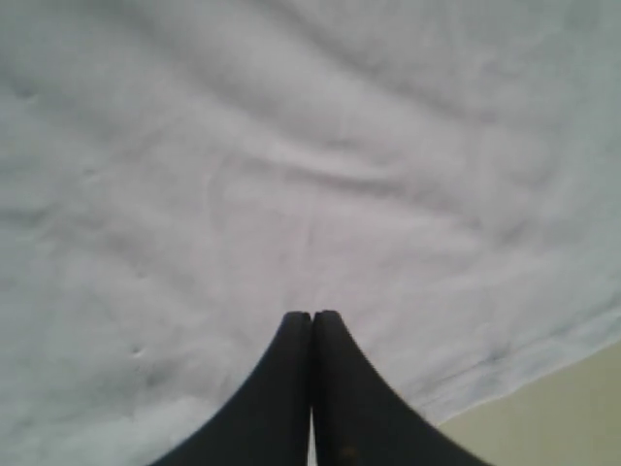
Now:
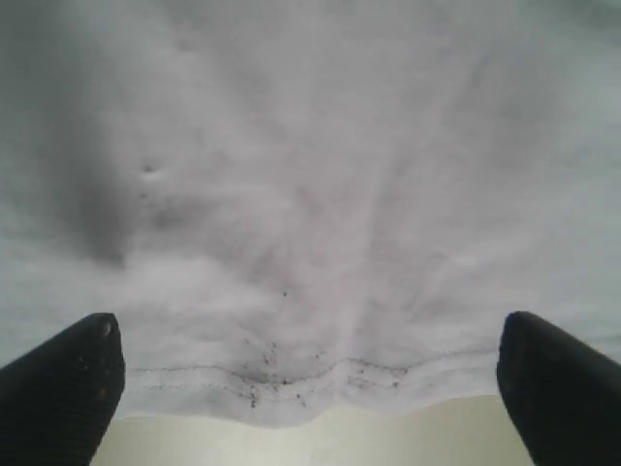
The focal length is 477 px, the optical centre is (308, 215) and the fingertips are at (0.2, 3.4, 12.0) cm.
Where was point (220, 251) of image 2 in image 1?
[195, 388]
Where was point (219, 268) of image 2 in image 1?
[197, 400]
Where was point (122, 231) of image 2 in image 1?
[128, 396]
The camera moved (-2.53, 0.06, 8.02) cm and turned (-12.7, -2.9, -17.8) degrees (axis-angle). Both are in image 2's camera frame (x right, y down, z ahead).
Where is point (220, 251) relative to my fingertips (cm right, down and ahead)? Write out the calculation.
Same point in image 1: (195, 388)
Lens distortion: small
Corrected for the turn = (195, 388) rotated by (12.7, 2.9, 17.8) degrees = (196, 240)
Shift in x = 196 - 220 = -24 px
Pixels from centre = 196 - 308 = -112 px
Depth = (focal length × move right - pixels from centre × move ahead) / shift = (477 × (-2.53) - (-112) × 8.02) / (-24) = (-1206.81 - (-898.24)) / (-24) = -308.57 / (-24) = 12.9 cm
Right of the camera = (x - centre x) × depth / focal length = (220 - 308) × 12.9 / 477 = -2.4 cm
Down from the camera = (y - centre y) × depth / focal length = (251 - 215) × 12.9 / 477 = 1.0 cm
Offset = (right, down, depth) - fingertips = (-2.4, 1.0, 12.9) - (0.2, 3.4, 12.0) = (-2.6, -2.4, 0.9) cm
Between the fingers? no
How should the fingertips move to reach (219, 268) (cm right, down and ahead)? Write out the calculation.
Same point in image 1: (197, 400)
Lens distortion: small, but the shift is too small to rely on once the turn is undone
Depth by eye ≈ 14.0 cm
Right of the camera = (x - centre x) × depth / focal length = (219 - 308) × 14.0 / 477 = -2.6 cm
Down from the camera = (y - centre y) × depth / focal length = (268 - 215) × 14.0 / 477 = 1.6 cm
Offset = (right, down, depth) - fingertips = (-2.6, 1.6, 14.0) - (0.2, 3.4, 12.0) = (-2.8, -1.8, 2.0) cm
Between the fingers? no
